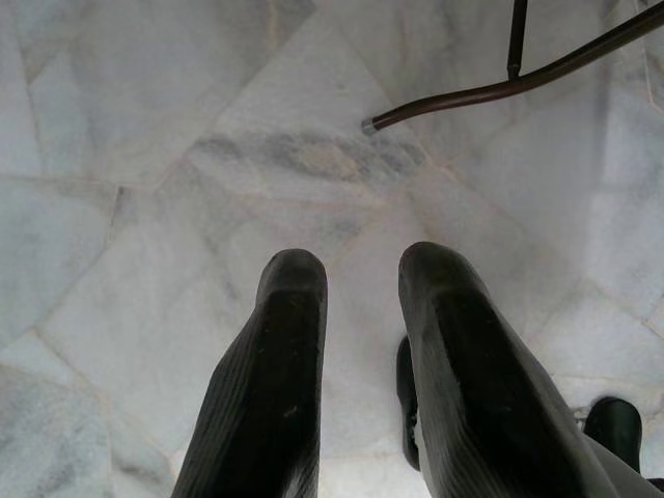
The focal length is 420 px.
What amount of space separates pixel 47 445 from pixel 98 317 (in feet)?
0.705

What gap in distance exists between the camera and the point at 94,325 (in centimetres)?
69.7

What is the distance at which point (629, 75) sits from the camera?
2.250ft

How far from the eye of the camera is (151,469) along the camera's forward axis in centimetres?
65.6

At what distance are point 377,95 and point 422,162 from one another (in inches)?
5.46

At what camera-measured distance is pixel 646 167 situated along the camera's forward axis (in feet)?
2.163

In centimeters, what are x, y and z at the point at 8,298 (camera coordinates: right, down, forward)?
(-55.8, 8.9, 71.9)

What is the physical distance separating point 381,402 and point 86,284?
523mm

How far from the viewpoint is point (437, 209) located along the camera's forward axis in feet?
2.197

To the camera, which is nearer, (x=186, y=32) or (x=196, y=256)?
(x=196, y=256)

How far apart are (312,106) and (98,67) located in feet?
1.452

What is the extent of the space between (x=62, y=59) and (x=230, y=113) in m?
0.395

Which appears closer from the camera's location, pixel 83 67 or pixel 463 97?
pixel 463 97

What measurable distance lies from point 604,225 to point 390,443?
18.41 inches

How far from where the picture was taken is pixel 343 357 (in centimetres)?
64.7

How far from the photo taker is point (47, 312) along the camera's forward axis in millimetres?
708

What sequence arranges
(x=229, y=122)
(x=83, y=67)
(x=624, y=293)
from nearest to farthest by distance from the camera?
(x=624, y=293)
(x=229, y=122)
(x=83, y=67)

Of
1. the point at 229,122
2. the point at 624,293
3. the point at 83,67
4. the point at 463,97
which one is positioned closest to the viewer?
the point at 463,97

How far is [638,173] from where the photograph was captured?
65.8cm

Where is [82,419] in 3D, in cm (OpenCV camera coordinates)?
(-40.7, 27.9, 67.6)

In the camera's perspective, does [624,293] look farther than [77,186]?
No

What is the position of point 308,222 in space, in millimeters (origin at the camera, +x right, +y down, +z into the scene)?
(-42, -39, 684)

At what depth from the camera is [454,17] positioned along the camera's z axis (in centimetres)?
72.2
